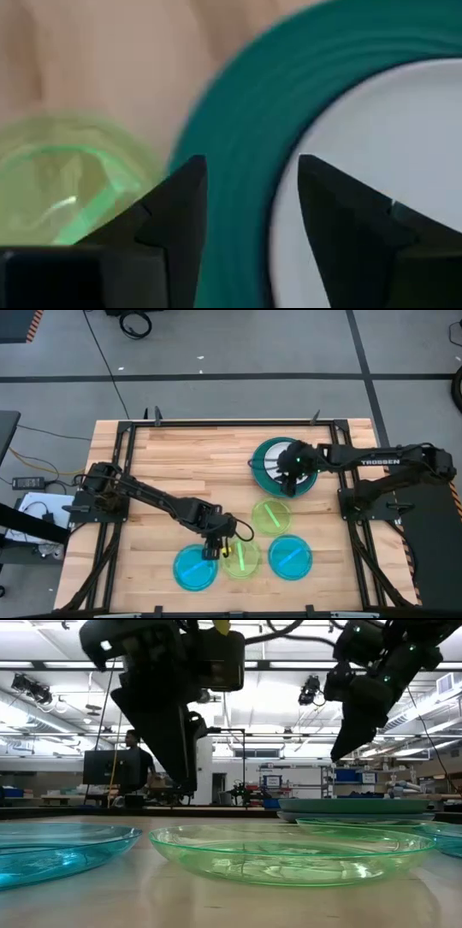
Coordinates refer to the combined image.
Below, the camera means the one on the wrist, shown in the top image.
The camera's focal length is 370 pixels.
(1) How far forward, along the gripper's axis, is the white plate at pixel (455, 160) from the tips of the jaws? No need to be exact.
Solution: 0.08 metres
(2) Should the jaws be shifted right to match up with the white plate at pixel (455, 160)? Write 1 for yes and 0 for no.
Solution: 1
